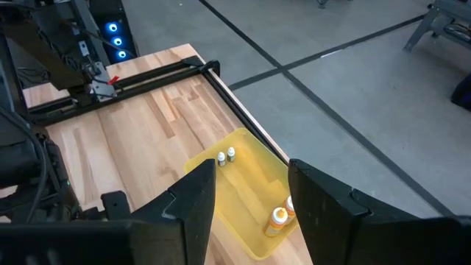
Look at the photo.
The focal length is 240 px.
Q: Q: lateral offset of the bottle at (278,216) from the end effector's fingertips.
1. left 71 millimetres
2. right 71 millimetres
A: 2. right 71 millimetres
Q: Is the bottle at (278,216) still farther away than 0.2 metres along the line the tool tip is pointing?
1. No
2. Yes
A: 2. Yes
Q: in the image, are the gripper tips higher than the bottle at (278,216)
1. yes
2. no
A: 1. yes
